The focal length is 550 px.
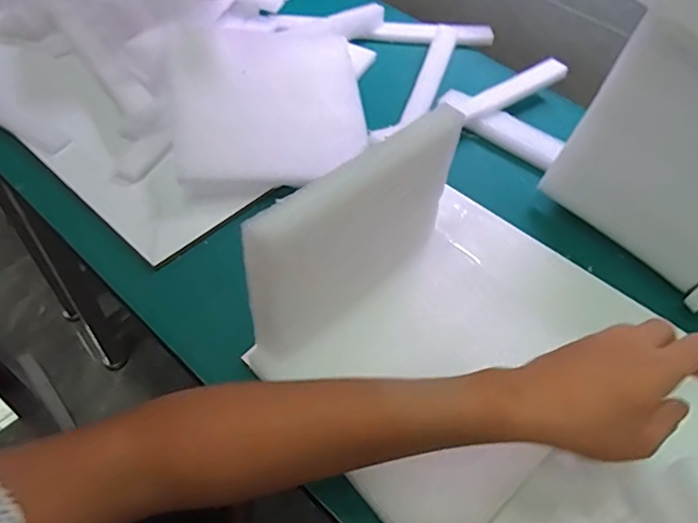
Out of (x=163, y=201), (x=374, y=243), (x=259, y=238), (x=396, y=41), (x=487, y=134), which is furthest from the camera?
(x=396, y=41)

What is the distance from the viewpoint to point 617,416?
0.307 meters

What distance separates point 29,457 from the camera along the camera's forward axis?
0.933 ft

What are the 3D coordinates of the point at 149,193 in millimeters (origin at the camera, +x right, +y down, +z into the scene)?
(-209, -71, 572)

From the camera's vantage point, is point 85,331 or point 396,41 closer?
point 396,41

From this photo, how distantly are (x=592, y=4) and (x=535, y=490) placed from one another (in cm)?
84.6

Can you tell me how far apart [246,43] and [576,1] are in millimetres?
629

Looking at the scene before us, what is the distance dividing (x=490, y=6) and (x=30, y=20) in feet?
2.476

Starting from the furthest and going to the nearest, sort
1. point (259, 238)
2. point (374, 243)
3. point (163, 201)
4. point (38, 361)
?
point (38, 361) > point (163, 201) > point (374, 243) > point (259, 238)

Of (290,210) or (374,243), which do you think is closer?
(290,210)

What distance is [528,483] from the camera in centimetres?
40.6

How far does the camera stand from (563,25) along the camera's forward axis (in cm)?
97.5

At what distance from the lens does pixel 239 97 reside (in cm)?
61.3

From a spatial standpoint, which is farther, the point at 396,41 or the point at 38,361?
the point at 38,361

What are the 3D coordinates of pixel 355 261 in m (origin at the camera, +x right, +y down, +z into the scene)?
(0.005, 0.000, 0.438)

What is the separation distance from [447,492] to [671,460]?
156mm

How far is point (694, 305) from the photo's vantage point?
1.737 ft

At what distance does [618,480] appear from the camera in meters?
0.393

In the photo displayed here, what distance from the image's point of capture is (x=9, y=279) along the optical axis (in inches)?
56.79

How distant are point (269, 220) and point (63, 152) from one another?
15.59 inches

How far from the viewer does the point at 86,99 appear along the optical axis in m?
0.676

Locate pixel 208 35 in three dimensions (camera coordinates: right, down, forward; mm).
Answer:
(-157, -253, 614)

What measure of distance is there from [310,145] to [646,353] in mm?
401
